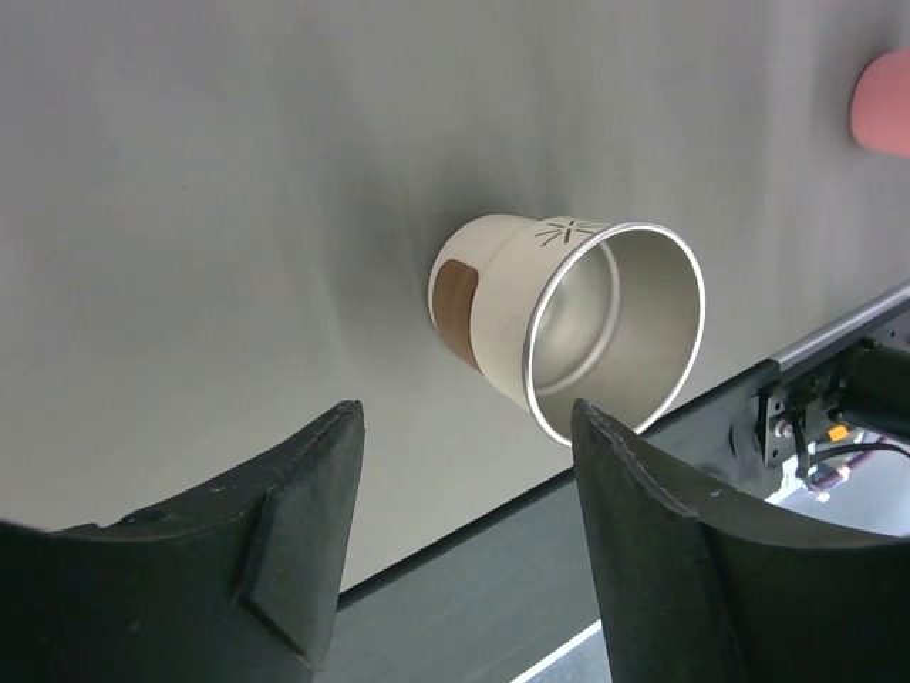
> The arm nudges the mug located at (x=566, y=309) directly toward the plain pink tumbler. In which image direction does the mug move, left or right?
Right
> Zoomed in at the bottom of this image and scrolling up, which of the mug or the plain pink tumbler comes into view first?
The mug
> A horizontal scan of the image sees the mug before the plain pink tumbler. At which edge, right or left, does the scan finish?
Right
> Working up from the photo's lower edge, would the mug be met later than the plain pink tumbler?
No
